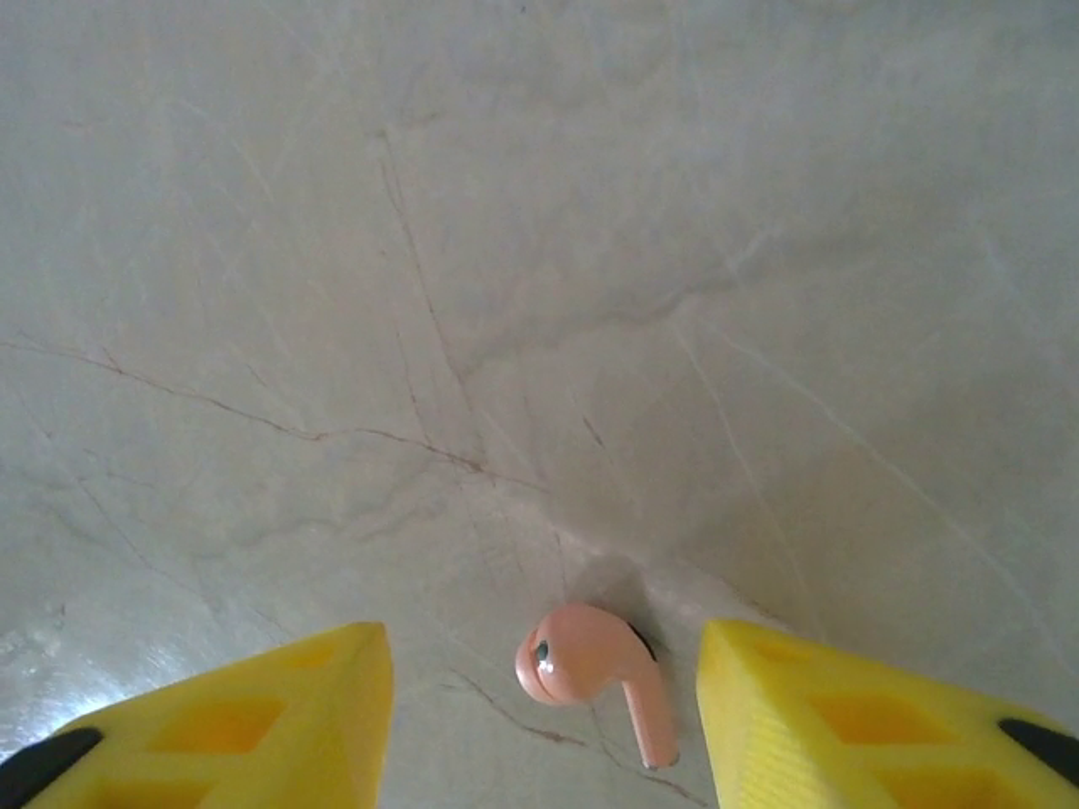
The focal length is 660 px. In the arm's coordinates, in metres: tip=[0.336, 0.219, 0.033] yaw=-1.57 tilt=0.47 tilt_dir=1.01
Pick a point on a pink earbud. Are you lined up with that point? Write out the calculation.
Pink earbud: at (582, 648)
Spot straight below the gripper: (586, 595)
Gap right in the picture ~ 0.001 m
Gap up in the picture ~ -0.007 m
Picture right, in the arm's axes = (cos(yaw), sin(yaw)) = (cos(-1.57), sin(-1.57)) = (0.001, -1.000)
Picture up, in the arm's axes = (-sin(yaw), cos(yaw)) = (1.000, 0.001)
Move = gap right * picture right + gap up * picture up = 0.001 * (0.001, -1.000) + (-0.007) * (1.000, 0.001) = (-0.007, -0.001) m
New position = tip + move = (0.336, 0.219) + (-0.007, -0.001) = (0.329, 0.218) m
Distance to move = sqrt((-0.007)**2 + (-0.001)**2) = 0.007 m
Lined up (within 0.02 m)? 0.007 < 0.02, so yes
